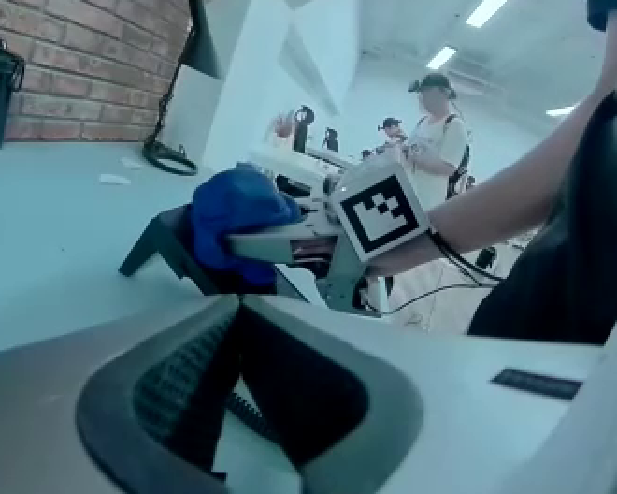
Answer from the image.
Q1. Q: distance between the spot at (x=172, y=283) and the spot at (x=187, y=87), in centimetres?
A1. About 79.8 cm, straight-line.

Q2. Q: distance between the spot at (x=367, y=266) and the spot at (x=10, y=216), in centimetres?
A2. About 43.6 cm, straight-line.

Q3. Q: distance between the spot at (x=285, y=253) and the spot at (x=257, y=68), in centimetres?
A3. About 98.4 cm, straight-line.

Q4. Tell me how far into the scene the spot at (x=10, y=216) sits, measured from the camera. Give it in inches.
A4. Around 9.6 in.

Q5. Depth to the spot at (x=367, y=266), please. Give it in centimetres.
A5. Maybe 29.4 cm.

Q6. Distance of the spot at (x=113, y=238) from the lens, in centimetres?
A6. Estimated at 33.2 cm.

